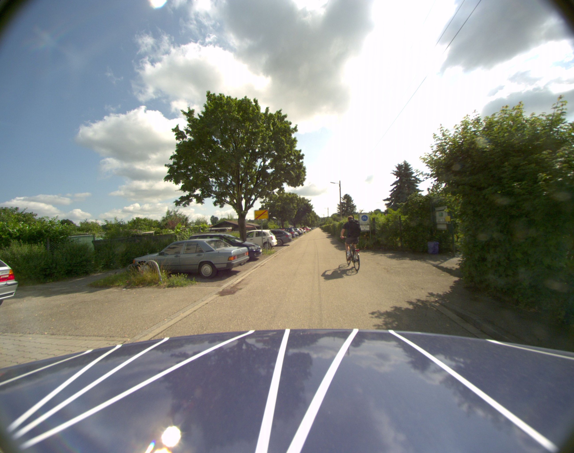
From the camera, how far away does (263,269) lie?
886cm

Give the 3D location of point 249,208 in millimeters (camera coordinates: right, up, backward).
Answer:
(-2541, 1364, -13282)

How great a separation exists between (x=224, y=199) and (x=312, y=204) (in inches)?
1102

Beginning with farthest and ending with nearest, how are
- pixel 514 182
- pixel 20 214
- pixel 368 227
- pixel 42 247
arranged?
1. pixel 20 214
2. pixel 368 227
3. pixel 42 247
4. pixel 514 182

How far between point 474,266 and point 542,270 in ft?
3.83

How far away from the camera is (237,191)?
15.0 meters

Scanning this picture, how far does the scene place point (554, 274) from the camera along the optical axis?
9.27ft

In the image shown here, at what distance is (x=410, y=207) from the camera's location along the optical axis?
977 centimetres

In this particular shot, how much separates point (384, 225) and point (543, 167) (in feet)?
28.0

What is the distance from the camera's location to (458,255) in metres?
4.33

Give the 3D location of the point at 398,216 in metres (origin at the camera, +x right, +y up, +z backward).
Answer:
(5.92, 0.67, -10.84)

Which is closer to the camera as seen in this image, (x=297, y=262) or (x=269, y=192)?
(x=297, y=262)

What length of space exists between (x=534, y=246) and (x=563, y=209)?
734 millimetres

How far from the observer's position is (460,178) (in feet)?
12.8

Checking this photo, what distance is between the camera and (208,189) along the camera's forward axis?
1301cm

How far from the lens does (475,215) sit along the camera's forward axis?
3915 mm

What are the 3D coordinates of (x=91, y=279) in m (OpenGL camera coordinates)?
(-7.89, -2.01, -8.08)

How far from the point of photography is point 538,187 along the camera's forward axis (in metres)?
2.94

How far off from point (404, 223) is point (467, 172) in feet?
22.6

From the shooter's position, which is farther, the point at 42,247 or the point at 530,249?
the point at 42,247

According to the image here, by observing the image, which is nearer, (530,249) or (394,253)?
(530,249)

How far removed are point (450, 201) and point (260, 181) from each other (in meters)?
15.2

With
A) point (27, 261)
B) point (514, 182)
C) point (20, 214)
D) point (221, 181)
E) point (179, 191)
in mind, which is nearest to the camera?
point (514, 182)
